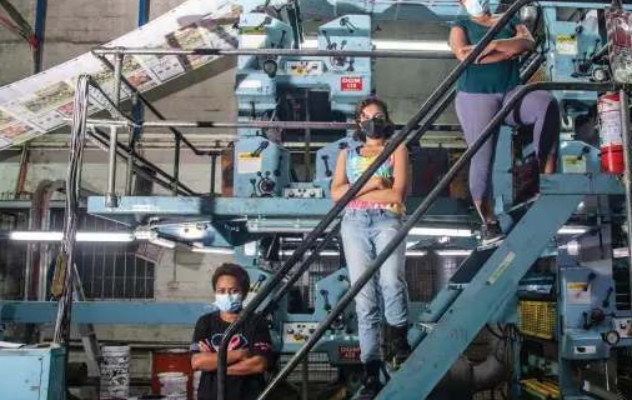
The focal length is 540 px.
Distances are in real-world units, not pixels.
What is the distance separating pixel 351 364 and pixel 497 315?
2017 millimetres

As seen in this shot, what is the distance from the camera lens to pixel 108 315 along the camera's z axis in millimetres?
6027

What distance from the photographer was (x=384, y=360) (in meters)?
3.51

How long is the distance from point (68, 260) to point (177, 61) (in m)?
7.48

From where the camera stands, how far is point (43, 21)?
1272 cm

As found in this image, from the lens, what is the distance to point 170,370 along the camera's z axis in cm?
871

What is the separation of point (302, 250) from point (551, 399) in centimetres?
375

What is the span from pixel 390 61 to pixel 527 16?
666 cm

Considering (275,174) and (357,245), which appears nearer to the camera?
(357,245)

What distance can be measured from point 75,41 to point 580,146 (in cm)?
1133

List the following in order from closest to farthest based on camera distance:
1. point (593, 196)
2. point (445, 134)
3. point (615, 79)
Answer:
point (615, 79), point (593, 196), point (445, 134)

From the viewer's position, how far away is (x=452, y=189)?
5506 mm

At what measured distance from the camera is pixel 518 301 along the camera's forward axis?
6.14m

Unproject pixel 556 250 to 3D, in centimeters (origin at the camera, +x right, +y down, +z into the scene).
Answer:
(250, 52, 540)

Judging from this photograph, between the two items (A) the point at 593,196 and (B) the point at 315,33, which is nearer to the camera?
(A) the point at 593,196

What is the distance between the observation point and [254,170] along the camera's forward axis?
491 centimetres

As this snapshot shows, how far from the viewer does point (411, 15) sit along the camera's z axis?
699cm

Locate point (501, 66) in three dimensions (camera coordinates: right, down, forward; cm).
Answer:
(132, -94, 378)

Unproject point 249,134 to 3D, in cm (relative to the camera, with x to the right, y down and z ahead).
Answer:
(-61, -61, 521)

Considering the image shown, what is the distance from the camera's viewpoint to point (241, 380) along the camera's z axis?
144 inches

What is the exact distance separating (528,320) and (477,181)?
3015 millimetres

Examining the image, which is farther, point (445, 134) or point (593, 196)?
point (445, 134)

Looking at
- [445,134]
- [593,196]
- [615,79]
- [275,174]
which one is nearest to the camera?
[615,79]
